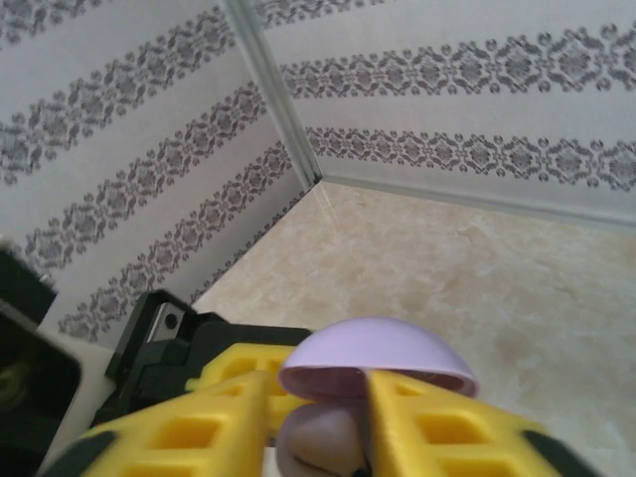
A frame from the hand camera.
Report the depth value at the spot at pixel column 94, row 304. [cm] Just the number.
64.1
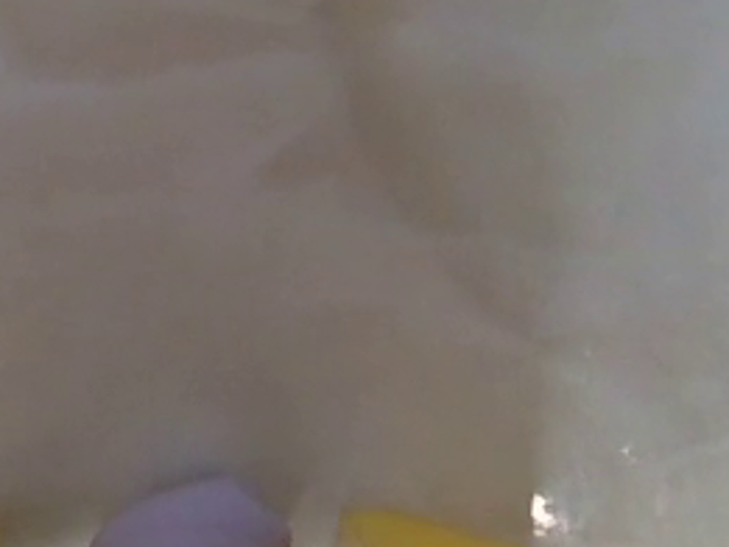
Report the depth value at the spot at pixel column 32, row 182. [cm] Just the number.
8.3
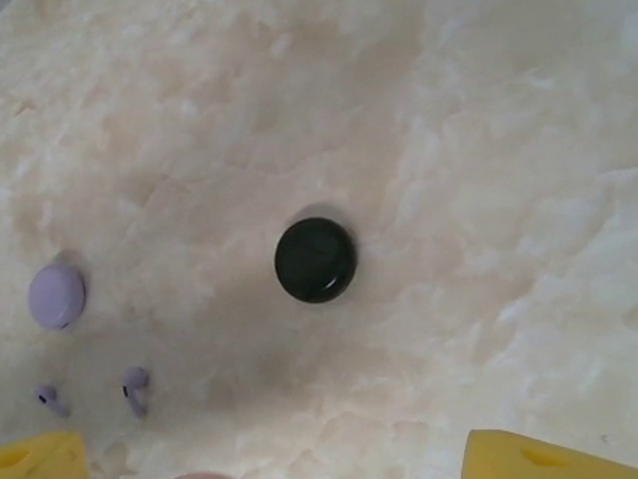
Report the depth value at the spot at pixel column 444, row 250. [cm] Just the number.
31.1
